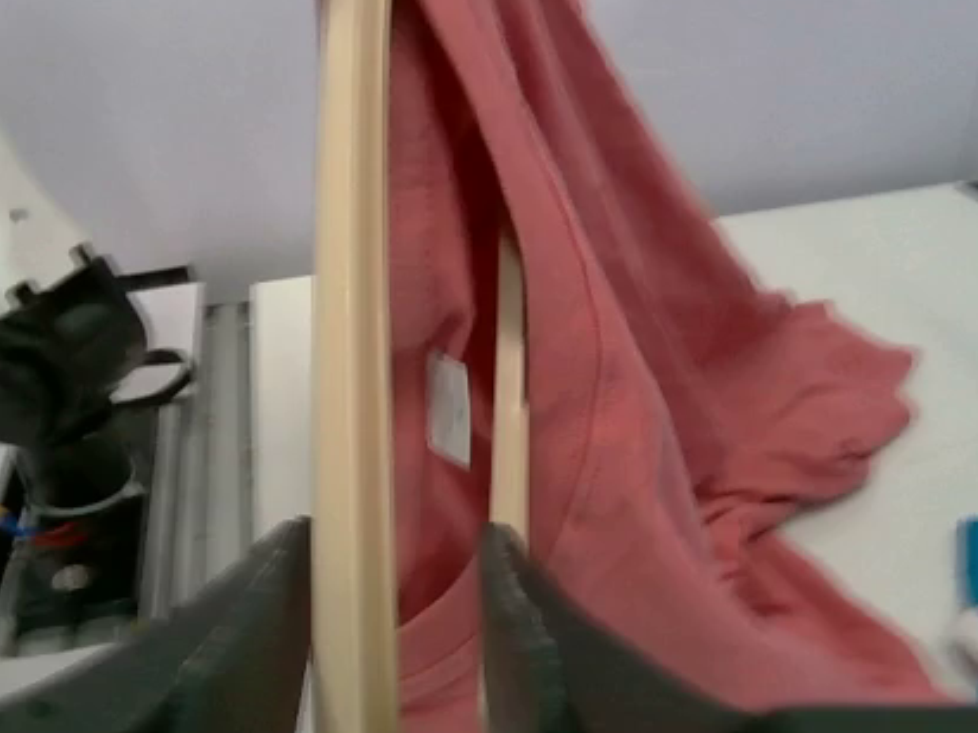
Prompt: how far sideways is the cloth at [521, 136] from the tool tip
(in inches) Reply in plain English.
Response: Should be 1.0 in right.

